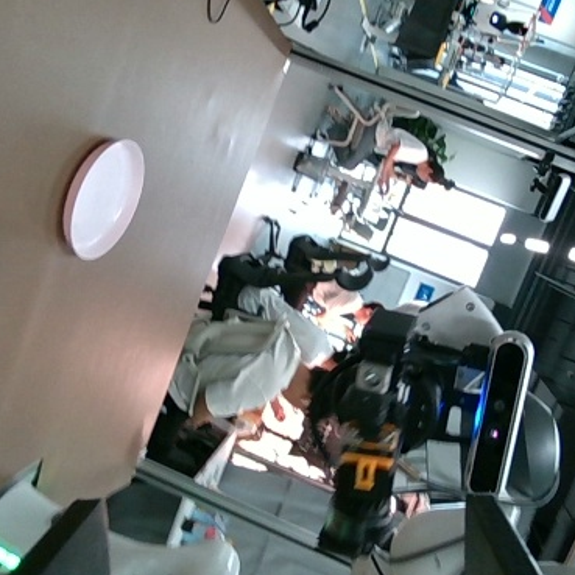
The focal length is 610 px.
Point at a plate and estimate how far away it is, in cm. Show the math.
Location: (103, 194)
Endpoints: (82, 257), (122, 139)
Size in the image = √((122 − 82)² + (257 − 139)²) = 125 px
True size ≈ 18.6 cm
Distance = focal length × true size ÷ size in the image = 610 × 18.6 ÷ 125 = 90.8 cm
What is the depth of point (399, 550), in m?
0.517
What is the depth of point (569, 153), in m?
1.392
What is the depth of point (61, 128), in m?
0.745
